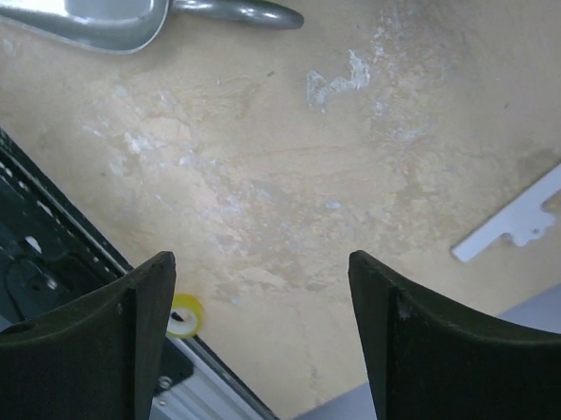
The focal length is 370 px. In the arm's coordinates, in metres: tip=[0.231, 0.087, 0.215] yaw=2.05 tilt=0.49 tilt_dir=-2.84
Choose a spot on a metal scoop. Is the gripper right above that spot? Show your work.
Metal scoop: at (106, 19)
Spot straight below the gripper: (242, 144)
Offset right in the picture ≈ -0.104 m
Offset up in the picture ≈ 0.103 m
Picture right, in the arm's axes = (cos(yaw), sin(yaw)) = (cos(2.05), sin(2.05)) = (-0.461, 0.887)
Picture up, in the arm's axes = (-sin(yaw), cos(yaw)) = (-0.887, -0.461)
Move = offset right × picture right + offset up × picture up = -0.104 × (-0.461, 0.887) + 0.103 × (-0.887, -0.461) = (-0.043, -0.140) m
Target = tip + move = (0.231, 0.087) + (-0.043, -0.140) = (0.188, -0.053) m
Distance to move = √((-0.043)² + (-0.140)²) = 0.146 m
Lined up (within 0.02 m)? 0.146 ≥ 0.02, so no
